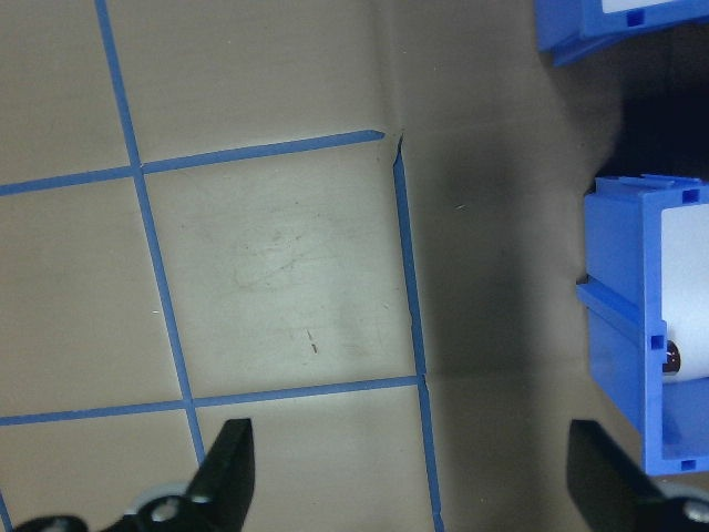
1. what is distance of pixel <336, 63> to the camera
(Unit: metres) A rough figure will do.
0.42 metres.
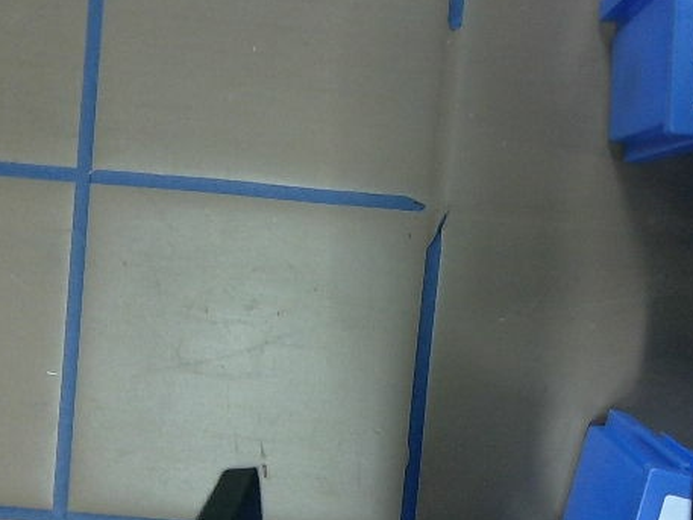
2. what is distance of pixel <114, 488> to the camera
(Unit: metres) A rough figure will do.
0.47 metres.
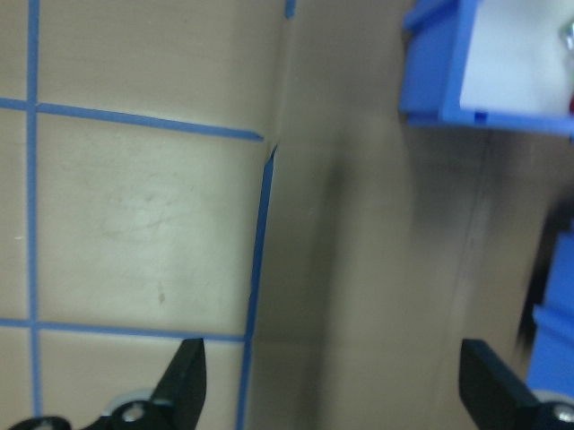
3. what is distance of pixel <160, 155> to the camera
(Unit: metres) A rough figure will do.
0.41 metres.
